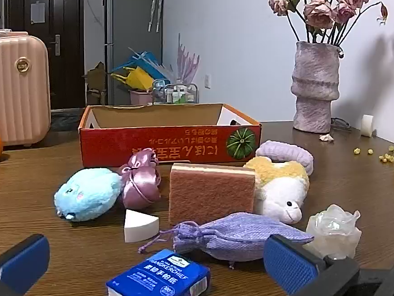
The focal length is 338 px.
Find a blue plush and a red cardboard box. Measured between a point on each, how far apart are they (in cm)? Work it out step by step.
Blue plush: at (87, 193), depth ≈ 38.5 cm
Red cardboard box: at (169, 142), depth ≈ 57.2 cm
Gap across the image ≈ 12.0 cm
Depth gap = 57.2 - 38.5 = 18.7 cm
Straight-line distance = √(gap across the image² + depth gap²) = √(12.0² + 18.7²) = 22.2 cm
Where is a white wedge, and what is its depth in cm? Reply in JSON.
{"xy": [139, 225], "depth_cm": 35.7}
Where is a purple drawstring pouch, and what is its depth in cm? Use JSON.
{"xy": [241, 237], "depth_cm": 29.3}
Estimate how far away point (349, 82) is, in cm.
91.9
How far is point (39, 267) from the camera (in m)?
0.126
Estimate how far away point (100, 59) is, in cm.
474.3
